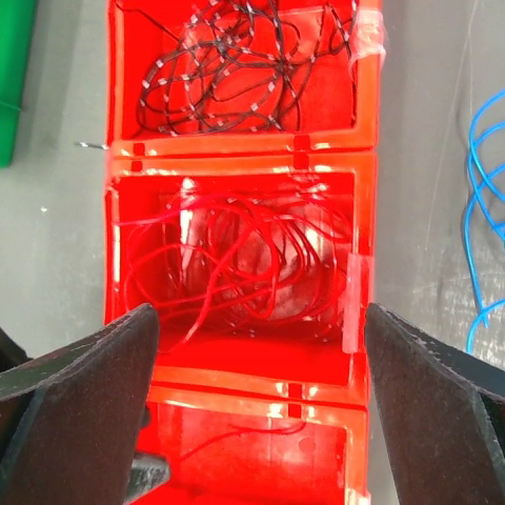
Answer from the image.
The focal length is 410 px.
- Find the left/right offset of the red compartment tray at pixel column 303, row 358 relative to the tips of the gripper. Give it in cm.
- right 2.2 centimetres
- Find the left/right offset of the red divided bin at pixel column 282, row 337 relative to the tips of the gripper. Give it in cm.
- right 1.1 centimetres
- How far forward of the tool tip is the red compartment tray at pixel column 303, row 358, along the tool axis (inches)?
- 1.0 inches
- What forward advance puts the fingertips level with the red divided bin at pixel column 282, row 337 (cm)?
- 5.7 centimetres
